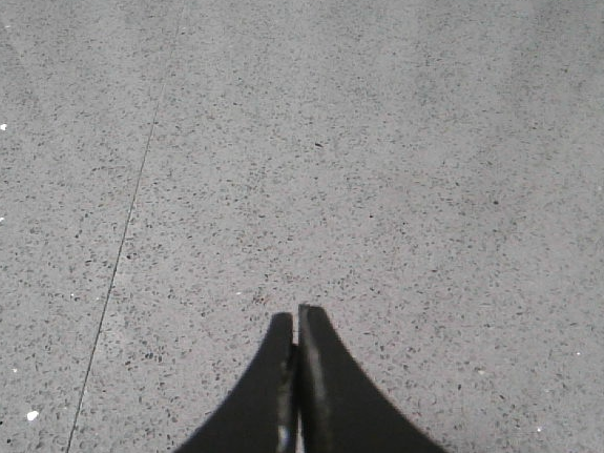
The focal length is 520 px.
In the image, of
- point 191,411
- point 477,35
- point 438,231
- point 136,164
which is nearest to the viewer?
point 191,411

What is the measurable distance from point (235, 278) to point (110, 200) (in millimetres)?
105

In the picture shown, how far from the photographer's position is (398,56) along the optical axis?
45.1 centimetres

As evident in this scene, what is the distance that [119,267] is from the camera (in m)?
0.305

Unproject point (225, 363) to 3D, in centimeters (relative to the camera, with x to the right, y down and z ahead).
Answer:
(-4.0, 7.1, 27.0)

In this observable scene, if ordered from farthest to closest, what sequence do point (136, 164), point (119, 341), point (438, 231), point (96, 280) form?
point (136, 164), point (438, 231), point (96, 280), point (119, 341)

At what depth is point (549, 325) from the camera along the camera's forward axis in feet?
0.952

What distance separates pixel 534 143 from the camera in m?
0.383

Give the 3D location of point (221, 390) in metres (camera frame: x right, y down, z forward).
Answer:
(-0.040, 0.082, 0.262)

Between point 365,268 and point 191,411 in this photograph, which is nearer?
point 191,411

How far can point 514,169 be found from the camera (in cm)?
36.6

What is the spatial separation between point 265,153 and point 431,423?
8.08 inches

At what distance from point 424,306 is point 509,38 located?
30.4 centimetres

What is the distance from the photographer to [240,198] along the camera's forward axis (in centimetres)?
34.2

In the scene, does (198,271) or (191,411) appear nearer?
(191,411)

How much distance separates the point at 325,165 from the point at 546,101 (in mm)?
194

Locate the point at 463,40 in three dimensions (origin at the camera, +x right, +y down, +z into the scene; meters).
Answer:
(0.146, -0.169, 0.470)

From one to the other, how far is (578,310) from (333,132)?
7.73 inches

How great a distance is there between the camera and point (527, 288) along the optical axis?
0.305 m

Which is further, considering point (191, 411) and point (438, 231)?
point (438, 231)

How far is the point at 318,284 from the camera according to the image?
30.2cm

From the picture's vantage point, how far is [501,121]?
1.308 ft

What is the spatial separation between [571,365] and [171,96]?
1.075ft
